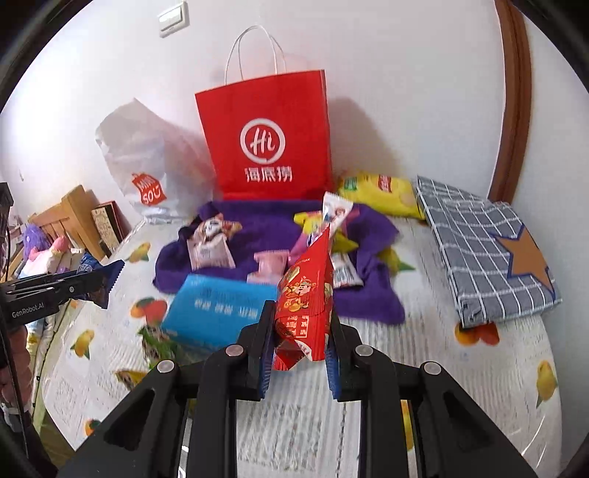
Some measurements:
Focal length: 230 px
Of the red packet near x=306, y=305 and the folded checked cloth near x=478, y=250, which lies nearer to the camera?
the red packet
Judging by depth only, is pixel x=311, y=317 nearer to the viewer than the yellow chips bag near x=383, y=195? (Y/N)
Y
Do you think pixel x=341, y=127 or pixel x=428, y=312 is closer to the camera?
pixel x=428, y=312
